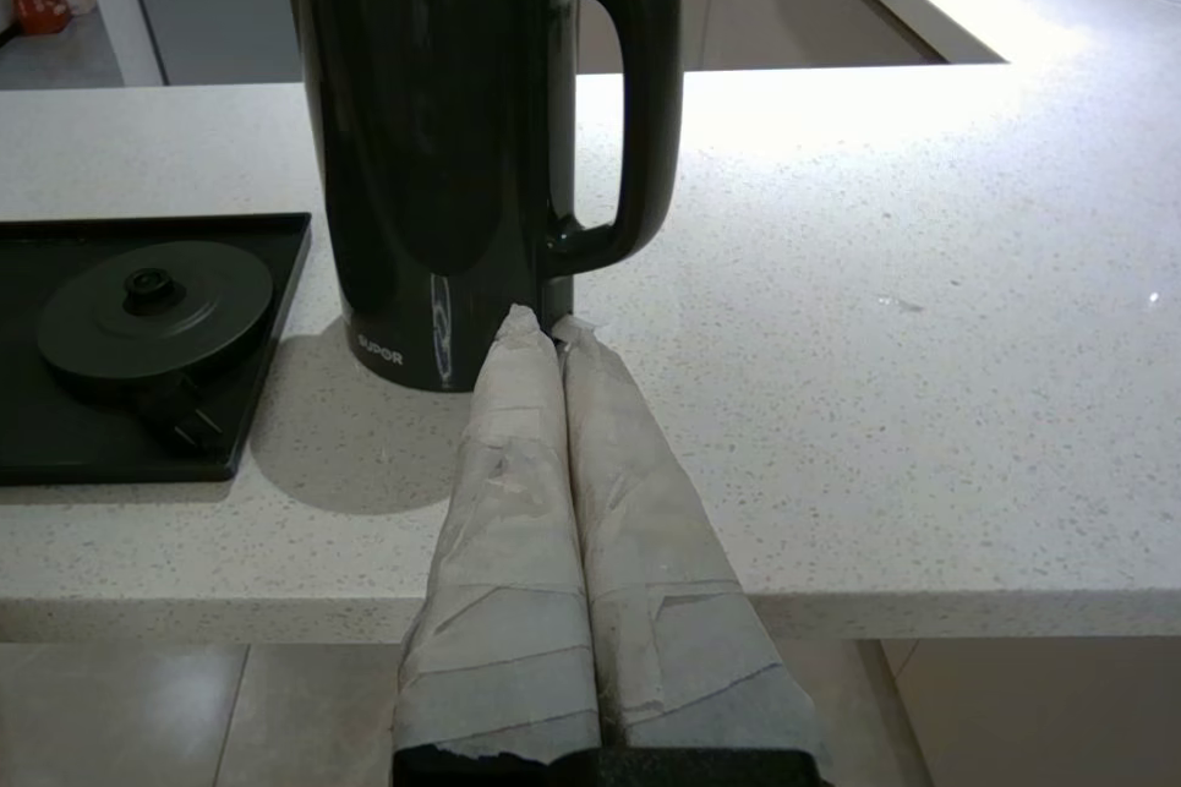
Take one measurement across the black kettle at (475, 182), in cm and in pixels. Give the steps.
True size ≈ 16.3 cm
Endpoints: (323, 182), (672, 182)
Size in the image = 672 − 323 = 349 px
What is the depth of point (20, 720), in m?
1.207
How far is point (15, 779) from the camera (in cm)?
115.0
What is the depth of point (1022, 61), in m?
0.721
